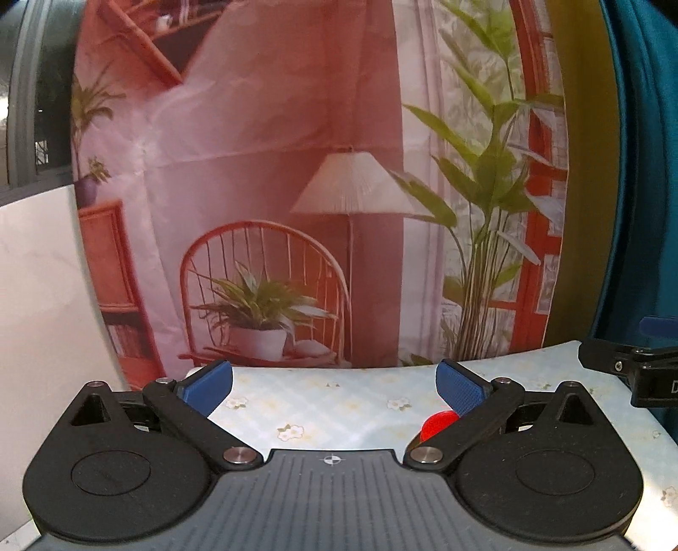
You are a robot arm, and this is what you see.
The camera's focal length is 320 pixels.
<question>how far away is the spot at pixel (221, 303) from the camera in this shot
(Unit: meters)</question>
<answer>~0.661 m</answer>
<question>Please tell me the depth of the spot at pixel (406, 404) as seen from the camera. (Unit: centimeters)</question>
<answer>~49.9 cm</answer>
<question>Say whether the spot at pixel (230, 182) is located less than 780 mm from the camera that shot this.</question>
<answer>yes</answer>
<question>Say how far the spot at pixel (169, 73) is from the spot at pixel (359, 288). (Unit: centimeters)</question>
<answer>~60.8 cm</answer>
